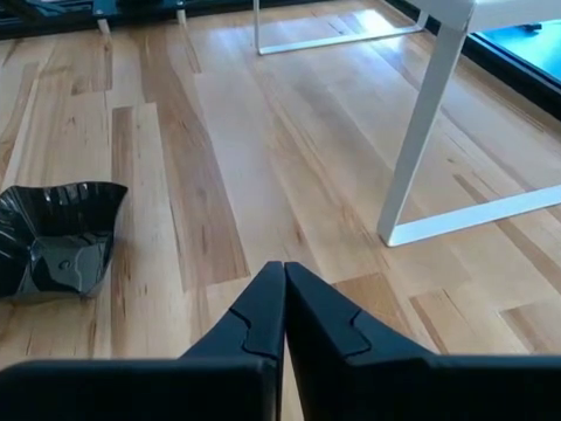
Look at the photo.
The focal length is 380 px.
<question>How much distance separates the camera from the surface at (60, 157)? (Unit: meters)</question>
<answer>Approximately 0.321 meters.</answer>
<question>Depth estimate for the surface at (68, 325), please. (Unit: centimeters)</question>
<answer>Approximately 21.5 centimeters.</answer>
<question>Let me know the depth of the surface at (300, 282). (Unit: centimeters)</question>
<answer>Approximately 9.0 centimeters.</answer>
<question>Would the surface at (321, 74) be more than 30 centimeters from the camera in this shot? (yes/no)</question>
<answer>Yes.</answer>
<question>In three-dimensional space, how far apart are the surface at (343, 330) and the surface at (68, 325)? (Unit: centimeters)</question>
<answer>Approximately 20.7 centimeters.</answer>
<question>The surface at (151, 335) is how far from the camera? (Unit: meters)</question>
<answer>Approximately 0.214 meters.</answer>
